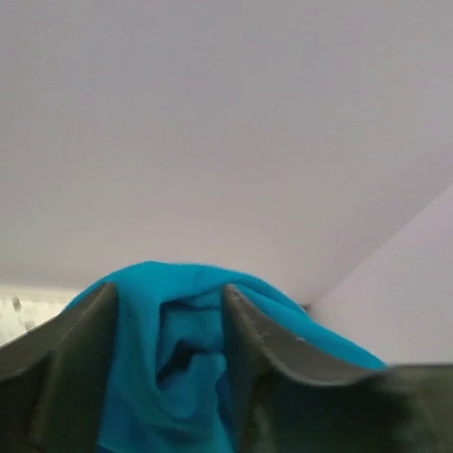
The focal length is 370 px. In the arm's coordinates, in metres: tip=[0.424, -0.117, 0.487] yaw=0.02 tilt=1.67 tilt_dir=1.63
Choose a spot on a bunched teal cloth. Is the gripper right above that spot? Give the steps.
Bunched teal cloth: at (182, 368)
Going straight down, the gripper lands at: (167, 290)
Gap right in the picture ~ 0.014 m
Gap up in the picture ~ -0.023 m
Picture right, in the arm's axes = (cos(yaw), sin(yaw)) = (cos(0.02), sin(0.02)) = (1.000, 0.020)
Picture up, in the arm's axes = (-sin(yaw), cos(yaw)) = (-0.020, 1.000)
Move = gap right * picture right + gap up * picture up = 0.014 * (1.000, 0.020) + (-0.023) * (-0.020, 1.000) = (0.014, -0.023) m
Target = tip + move = (0.424, -0.117) + (0.014, -0.023) = (0.438, -0.140) m
Length of the move = sqrt(0.014**2 + (-0.023)**2) = 0.027 m
Lined up (within 0.02 m)? 0.027 >= 0.02, so no
